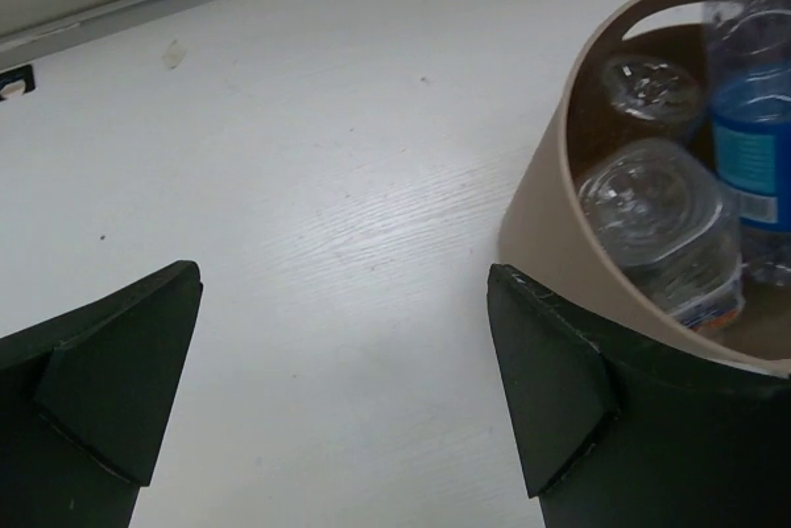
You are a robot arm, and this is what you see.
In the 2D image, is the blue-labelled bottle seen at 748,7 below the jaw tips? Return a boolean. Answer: False.
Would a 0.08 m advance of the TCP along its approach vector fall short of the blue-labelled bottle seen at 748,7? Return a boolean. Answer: True
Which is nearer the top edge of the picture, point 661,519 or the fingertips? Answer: The fingertips are nearer the top of the picture than point 661,519.
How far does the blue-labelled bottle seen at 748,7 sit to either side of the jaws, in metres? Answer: Close to 0.175 m right.
